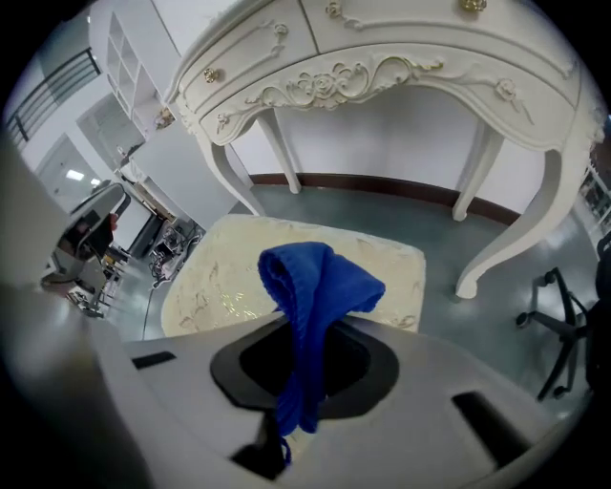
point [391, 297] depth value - 4.4 inches
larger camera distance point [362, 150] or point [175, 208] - point [175, 208]
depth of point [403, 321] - 3.9 inches
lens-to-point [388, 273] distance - 4.9 inches
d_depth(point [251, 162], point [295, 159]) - 7.4 inches
